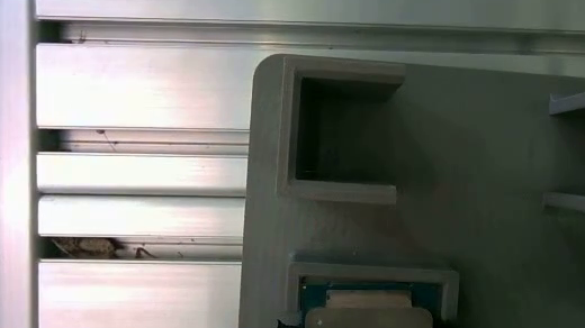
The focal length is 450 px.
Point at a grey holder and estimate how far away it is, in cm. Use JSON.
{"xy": [333, 125], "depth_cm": 15.9}
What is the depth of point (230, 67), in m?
0.16
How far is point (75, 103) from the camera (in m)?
0.16
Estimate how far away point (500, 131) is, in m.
0.16
